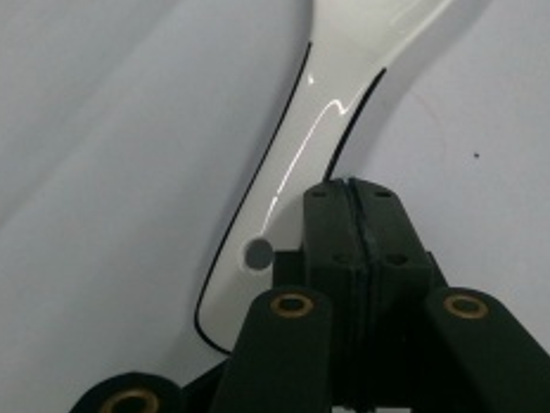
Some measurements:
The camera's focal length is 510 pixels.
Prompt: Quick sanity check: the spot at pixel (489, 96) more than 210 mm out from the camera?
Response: no

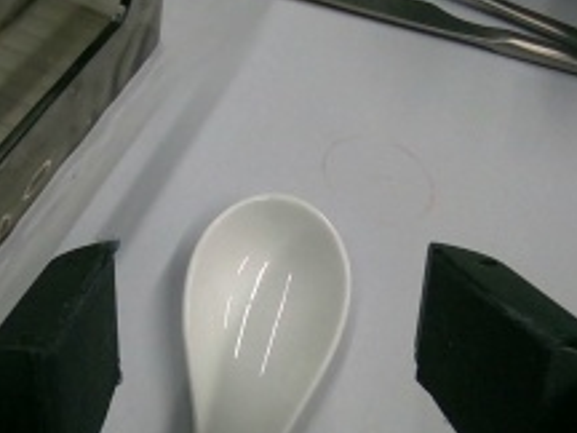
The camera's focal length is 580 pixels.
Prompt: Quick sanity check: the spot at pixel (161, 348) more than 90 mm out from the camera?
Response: yes

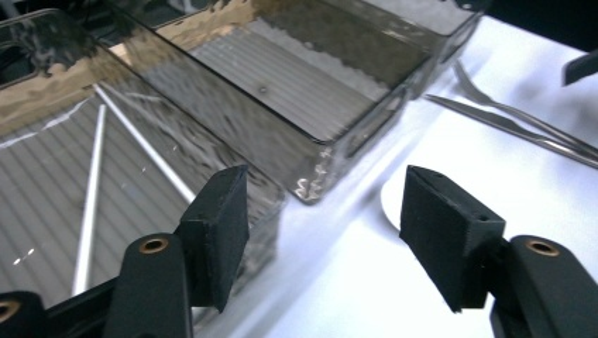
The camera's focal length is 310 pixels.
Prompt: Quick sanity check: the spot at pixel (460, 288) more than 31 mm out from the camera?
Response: yes

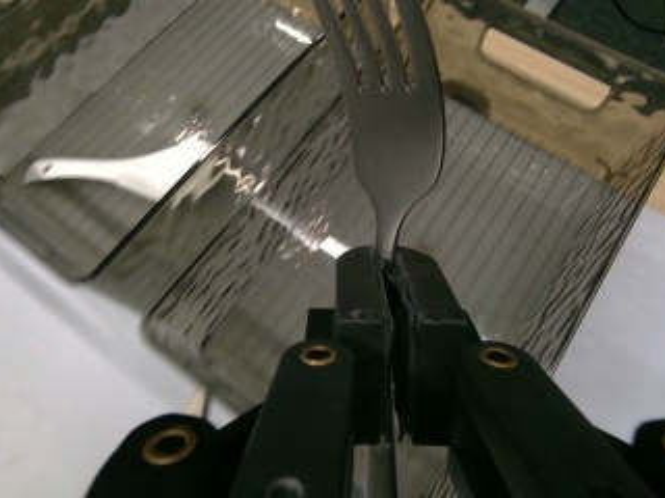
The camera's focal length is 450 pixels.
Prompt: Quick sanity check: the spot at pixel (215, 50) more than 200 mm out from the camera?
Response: yes

